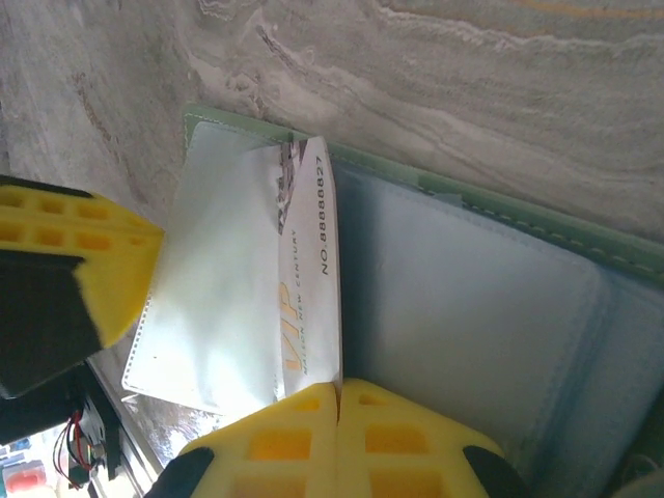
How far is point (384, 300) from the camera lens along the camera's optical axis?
92 mm

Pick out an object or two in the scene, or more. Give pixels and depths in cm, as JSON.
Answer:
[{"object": "white credit card", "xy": [309, 259], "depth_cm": 9.9}]

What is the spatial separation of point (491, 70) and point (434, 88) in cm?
1.2

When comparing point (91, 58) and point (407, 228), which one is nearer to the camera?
point (407, 228)

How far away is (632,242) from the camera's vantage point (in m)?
0.062

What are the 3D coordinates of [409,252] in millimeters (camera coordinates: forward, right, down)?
(86, 16, 1)

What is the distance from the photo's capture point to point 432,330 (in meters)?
0.083

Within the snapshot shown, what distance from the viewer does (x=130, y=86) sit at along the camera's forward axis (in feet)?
0.627

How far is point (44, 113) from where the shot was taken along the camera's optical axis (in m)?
0.327

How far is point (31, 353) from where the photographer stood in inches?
5.01

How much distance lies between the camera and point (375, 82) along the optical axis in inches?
3.60

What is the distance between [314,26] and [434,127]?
4.4cm

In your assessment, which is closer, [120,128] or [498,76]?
[498,76]

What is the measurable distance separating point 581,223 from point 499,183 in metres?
0.016

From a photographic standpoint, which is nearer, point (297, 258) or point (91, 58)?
point (297, 258)

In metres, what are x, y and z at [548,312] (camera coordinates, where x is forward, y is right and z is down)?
(0.068, 0.036, 0.011)

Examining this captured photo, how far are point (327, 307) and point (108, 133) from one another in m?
0.194

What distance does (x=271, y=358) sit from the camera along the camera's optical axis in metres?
0.127
